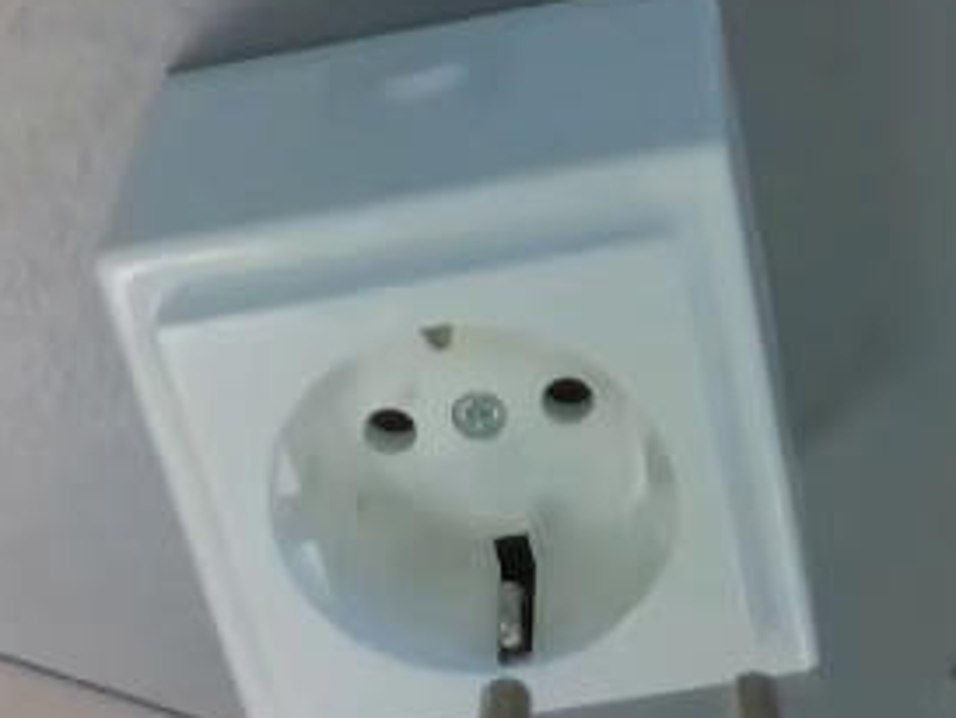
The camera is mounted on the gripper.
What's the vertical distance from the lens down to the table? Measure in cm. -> 22.5 cm.
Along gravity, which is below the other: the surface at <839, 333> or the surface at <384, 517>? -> The surface at <839, 333>.
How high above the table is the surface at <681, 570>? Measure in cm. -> 5.1 cm.
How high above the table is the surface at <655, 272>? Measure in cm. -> 5.0 cm.
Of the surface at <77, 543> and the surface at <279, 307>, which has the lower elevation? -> The surface at <77, 543>.
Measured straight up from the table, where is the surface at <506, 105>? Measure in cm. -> 2.8 cm.
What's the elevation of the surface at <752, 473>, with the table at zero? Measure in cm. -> 4.9 cm.
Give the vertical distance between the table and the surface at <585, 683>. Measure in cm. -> 5.0 cm.
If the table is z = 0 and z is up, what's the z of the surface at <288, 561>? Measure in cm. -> 5.2 cm.
